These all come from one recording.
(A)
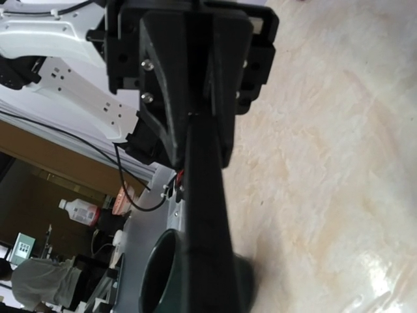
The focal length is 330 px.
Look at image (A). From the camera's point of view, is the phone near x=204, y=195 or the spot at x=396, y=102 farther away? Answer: The spot at x=396, y=102
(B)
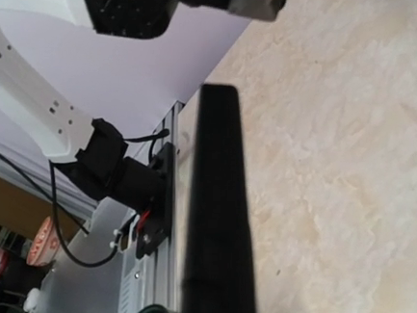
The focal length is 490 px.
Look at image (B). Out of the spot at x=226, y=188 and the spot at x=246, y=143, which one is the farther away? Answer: The spot at x=246, y=143
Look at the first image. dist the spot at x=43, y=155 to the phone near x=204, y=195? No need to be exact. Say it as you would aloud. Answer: One thousand nine hundred thirteen millimetres
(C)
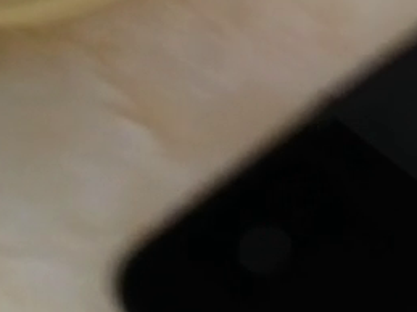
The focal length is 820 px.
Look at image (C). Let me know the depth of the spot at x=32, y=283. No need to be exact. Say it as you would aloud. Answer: Two hundred sixty-seven millimetres
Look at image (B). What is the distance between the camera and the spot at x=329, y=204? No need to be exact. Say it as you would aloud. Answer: Three hundred sixty-five millimetres
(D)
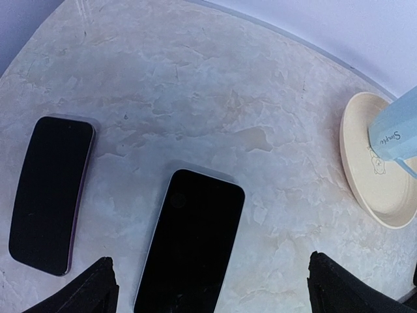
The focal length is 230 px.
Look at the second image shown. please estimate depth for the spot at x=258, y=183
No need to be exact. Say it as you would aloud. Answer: Four hundred seventy-four millimetres
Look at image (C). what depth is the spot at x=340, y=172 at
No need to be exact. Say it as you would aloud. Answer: Two hundred fifty millimetres
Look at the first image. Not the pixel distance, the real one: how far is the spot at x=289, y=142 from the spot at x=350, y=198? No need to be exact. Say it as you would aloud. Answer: One hundred twenty-five millimetres
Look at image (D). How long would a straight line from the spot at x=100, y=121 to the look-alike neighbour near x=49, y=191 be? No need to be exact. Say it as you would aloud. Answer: Eighty-seven millimetres
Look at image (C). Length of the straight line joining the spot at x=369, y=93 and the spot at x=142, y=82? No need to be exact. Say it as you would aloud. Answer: Seventy-nine millimetres
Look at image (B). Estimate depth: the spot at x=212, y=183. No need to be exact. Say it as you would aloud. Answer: Ninety-six millimetres
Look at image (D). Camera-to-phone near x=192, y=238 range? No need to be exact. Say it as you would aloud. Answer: One hundred ninety millimetres
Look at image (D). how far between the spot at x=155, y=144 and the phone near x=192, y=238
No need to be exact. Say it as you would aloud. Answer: Ninety-five millimetres
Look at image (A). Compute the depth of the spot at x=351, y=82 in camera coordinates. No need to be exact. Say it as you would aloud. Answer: Two hundred eighty-six millimetres
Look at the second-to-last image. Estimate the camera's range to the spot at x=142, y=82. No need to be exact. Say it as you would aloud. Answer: Two hundred eighty-three millimetres
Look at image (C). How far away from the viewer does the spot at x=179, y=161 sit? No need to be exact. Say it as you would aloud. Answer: Two hundred seventy-two millimetres
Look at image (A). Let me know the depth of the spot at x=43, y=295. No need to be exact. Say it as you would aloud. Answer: Two thousand five hundred thirteen millimetres
